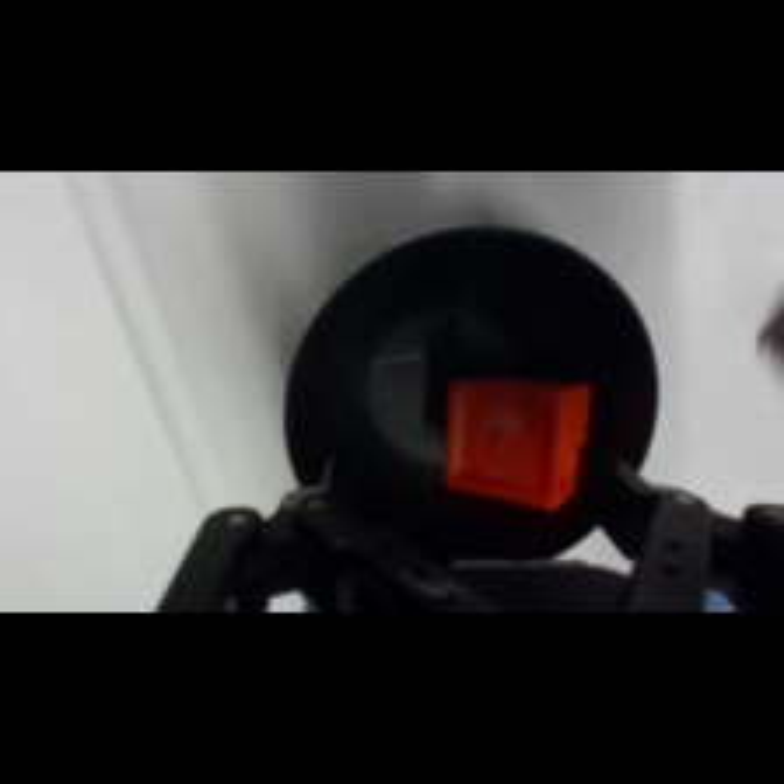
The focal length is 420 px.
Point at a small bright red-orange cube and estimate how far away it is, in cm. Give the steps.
Position in the image: (519, 442)
Opposite edges: (451, 442), (580, 448)
Apparent span = √((580 - 451)² + (448 - 442)²) = 129 px
Actual span ≈ 6.0 cm
Distance from the camera = focal length · actual span / apparent span = 420 · 6.0 / 129 = 19.5 cm
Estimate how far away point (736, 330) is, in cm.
25.2
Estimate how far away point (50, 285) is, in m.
0.228
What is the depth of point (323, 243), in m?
0.229
